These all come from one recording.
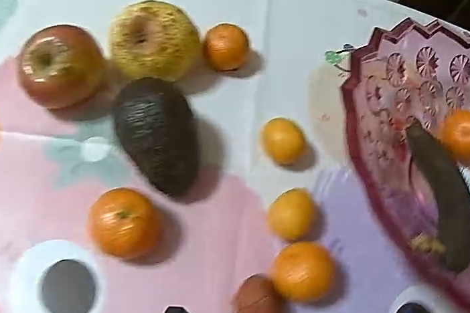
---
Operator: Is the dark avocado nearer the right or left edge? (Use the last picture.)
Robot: left
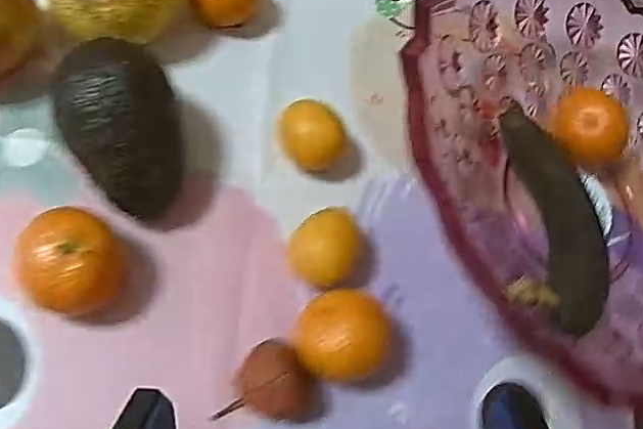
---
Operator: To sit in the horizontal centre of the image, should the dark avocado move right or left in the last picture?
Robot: right
